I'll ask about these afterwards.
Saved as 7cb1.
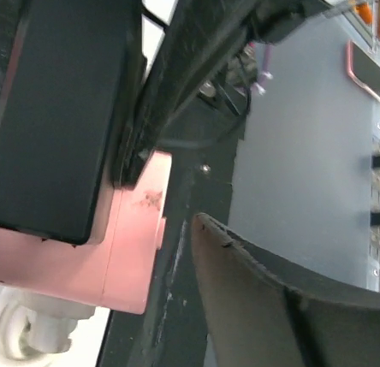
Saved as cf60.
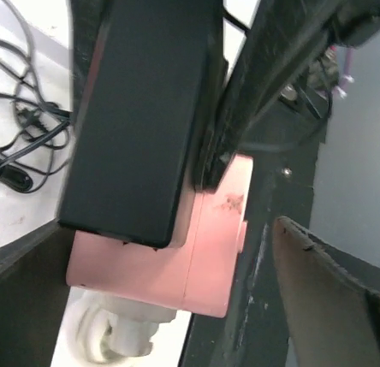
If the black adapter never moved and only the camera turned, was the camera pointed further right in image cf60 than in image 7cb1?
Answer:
no
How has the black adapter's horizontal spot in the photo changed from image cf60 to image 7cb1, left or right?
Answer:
left
